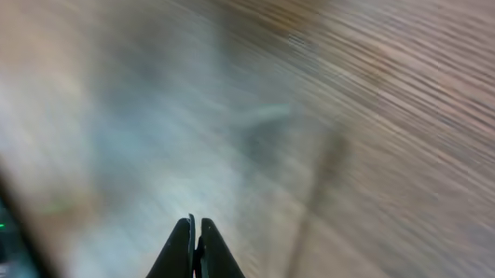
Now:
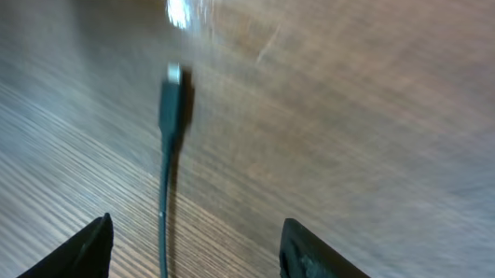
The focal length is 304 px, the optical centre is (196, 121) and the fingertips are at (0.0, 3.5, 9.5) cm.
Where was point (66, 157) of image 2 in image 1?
[195, 155]
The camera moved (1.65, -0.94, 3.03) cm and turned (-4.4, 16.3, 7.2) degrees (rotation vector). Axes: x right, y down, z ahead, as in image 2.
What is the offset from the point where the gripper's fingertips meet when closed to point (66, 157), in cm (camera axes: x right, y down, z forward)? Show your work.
Match in image 1: (195, 155)
Lens distortion: small
Corrected for the turn = (195, 155) rotated by (4.4, -16.3, -7.2) degrees = (110, 138)
Disparity in x = 110 - 66 = 44 px
Pixels from centre = 110 - 196 = -86 px
Depth = (focal length × move right - pixels from centre × move ahead) / disparity = (304 × 1.65 - (-86) × 3.03) / 44 = (501.6 - (-260.58)) / 44 = 762.18 / 44 = 17.3 cm
Right of the camera = (x - centre x) × depth / focal length = (66 - 196) × 17.3 / 304 = -7.4 cm
Down from the camera = (y - centre y) × depth / focal length = (157 - 121) × 17.3 / 304 = 2.0 cm
From the fingertips = (right, down, depth) - fingertips = (-7.4, 2.0, 17.3) - (0.0, 3.5, 9.5) = (-7.4, -1.5, 7.8) cm
Would closing now pinch that exact spot? no
